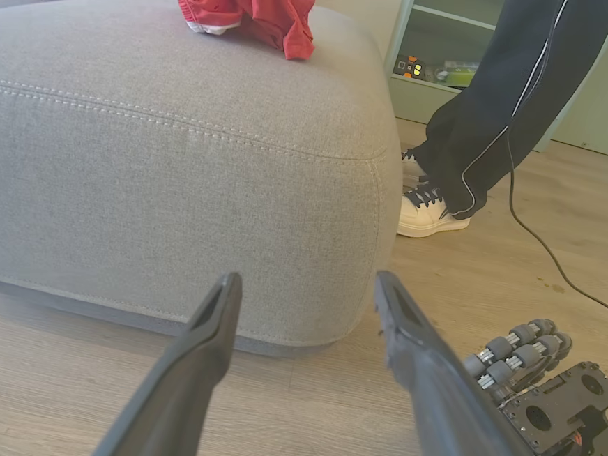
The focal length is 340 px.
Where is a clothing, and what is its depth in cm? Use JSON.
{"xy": [535, 65], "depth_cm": 58.3}
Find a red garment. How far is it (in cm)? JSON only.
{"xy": [272, 19], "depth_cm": 35.2}
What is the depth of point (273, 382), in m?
0.477
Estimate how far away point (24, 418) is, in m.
0.377
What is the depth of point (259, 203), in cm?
29.1
